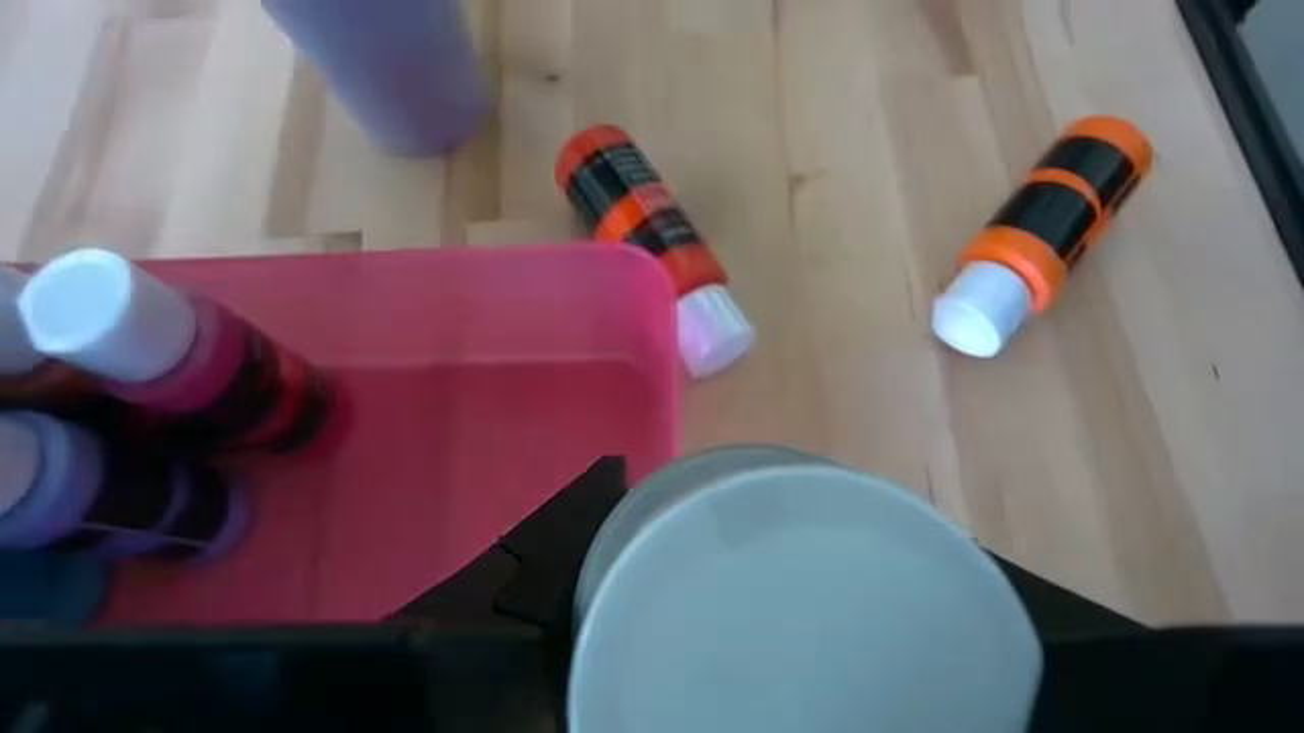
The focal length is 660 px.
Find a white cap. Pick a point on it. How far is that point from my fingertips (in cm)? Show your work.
Where the fingertips would meet: pixel (719, 488), depth ≈ 11.0 cm
White cap: pixel (111, 322), depth ≈ 14.7 cm
Ahead = object depth - fingertip depth = 14.7 - 11.0 = 3.7 cm
Right of the fingertips ≈ -13.4 cm
Down from the fingertips ≈ -3.0 cm
Distance = √(ahead² + right² + down²) = √(3.7² + (-13.4)² + (-3.0)²) = 14.2 cm
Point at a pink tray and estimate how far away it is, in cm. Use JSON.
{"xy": [496, 349], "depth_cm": 24.5}
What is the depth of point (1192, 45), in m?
0.287
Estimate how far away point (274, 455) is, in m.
0.238
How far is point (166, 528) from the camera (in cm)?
19.4
